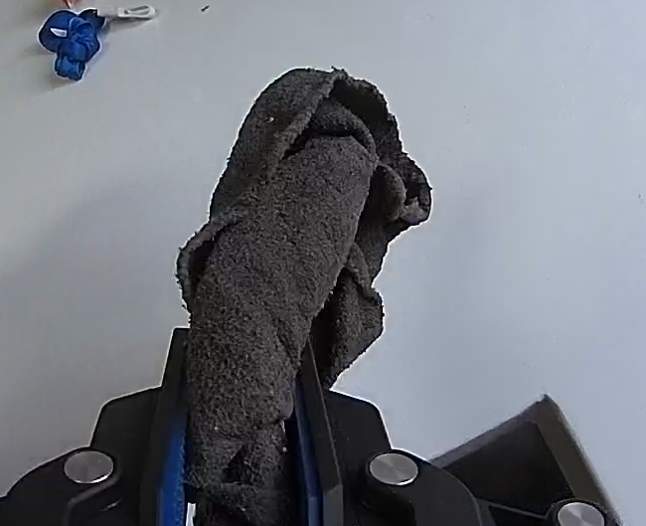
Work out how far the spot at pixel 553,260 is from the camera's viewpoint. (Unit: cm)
24.6 cm
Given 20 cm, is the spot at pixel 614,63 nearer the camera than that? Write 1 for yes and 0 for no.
0
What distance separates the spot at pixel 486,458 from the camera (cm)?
21.4 cm
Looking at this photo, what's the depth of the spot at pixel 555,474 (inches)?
8.1 in
